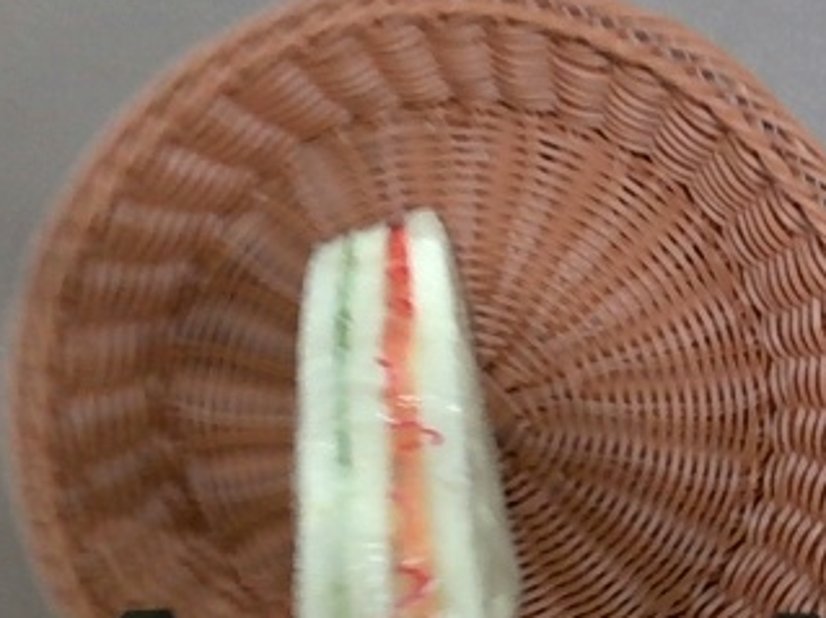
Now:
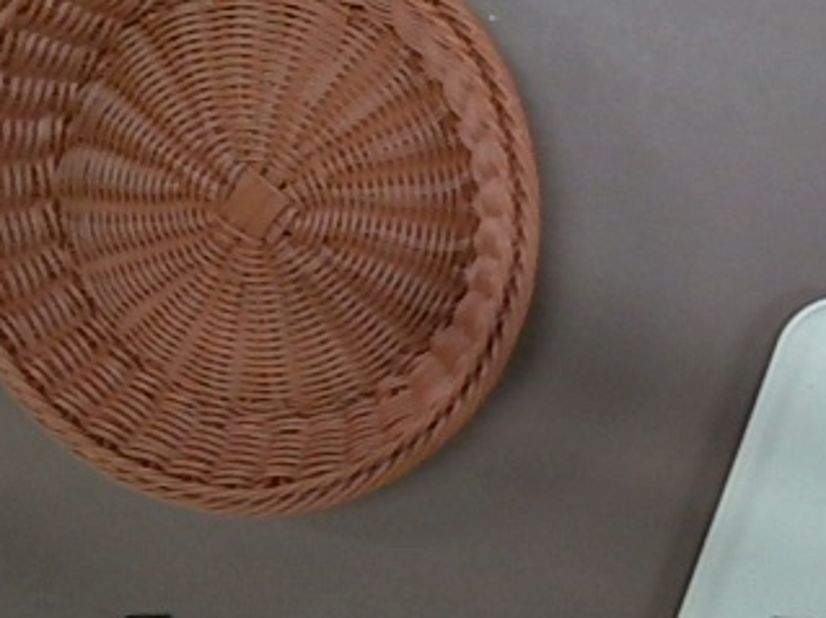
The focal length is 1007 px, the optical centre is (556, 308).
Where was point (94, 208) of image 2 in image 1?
[220, 389]
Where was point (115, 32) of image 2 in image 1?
[284, 150]
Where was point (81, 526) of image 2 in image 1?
out of view
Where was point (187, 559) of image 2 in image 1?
out of view
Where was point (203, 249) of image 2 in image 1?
hidden
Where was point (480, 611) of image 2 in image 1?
out of view
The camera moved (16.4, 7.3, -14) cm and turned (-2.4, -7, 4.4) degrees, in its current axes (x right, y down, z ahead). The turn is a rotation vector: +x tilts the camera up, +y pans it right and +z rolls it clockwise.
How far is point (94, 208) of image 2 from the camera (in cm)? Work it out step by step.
Match in image 1: (220, 389)
Lens distortion: small
Corrected for the turn = (220, 389) rotated by (2.4, 7, -4.4) degrees = (358, 365)
Disparity in x = 358 − 94 = 264 px
Pixels from centre = 358 − 556 = -198 px
Depth = (focal length × move right − pixels from centre × move ahead) / disparity = (1007 × 16.4 − (-198) × (-14)) / 264 = (16514.8 − 2772) / 264 = 13742.8 / 264 = 52.1 cm
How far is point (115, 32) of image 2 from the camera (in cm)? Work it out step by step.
Match in image 1: (284, 150)
Lens distortion: small
Corrected for the turn = (284, 150) rotated by (2.4, 7, -4.4) degrees = (398, 127)
Disparity in x = 398 − 115 = 283 px
Pixels from centre = 398 − 556 = -158 px
Depth = (focal length × move right − pixels from centre × move ahead) / disparity = (1007 × 16.4 − (-158) × (-14)) / 283 = (16514.8 − 2212) / 283 = 14302.8 / 283 = 50.5 cm
